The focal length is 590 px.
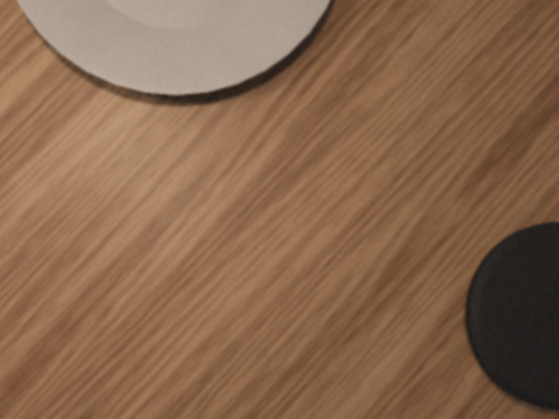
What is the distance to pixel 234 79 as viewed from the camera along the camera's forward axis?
1.476ft

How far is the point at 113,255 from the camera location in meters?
0.432

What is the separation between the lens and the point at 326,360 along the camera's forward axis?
17.38 inches

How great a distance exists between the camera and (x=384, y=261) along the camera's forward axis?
0.460m

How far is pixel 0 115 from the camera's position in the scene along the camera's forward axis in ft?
1.434

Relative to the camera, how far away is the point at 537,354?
446 mm

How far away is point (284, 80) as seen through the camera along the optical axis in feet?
1.549

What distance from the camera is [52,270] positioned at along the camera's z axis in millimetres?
424

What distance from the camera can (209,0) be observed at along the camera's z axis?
470 mm
